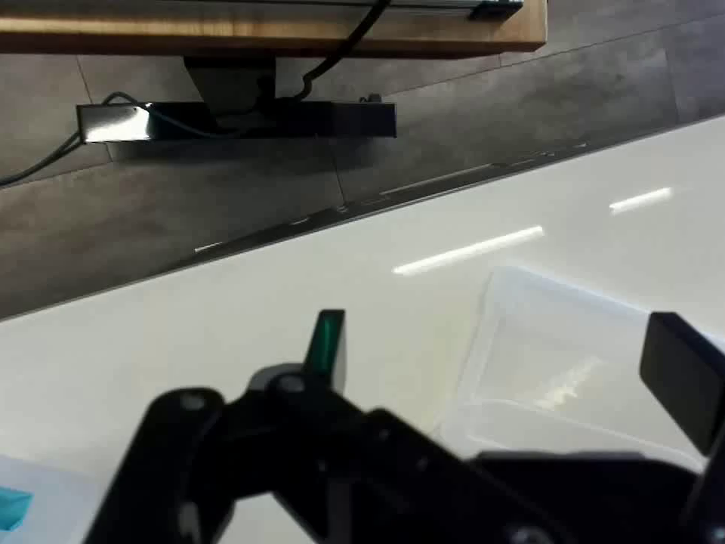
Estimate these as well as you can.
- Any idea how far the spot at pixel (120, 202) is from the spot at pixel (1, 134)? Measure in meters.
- 0.255 m
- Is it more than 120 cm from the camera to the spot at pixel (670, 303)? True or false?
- False
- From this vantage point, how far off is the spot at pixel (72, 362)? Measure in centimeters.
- 42.1 cm
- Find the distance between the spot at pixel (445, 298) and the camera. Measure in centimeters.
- 46.0 cm
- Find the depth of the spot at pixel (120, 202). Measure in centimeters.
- 119.6 cm
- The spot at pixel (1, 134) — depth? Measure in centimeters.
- 115.3 cm
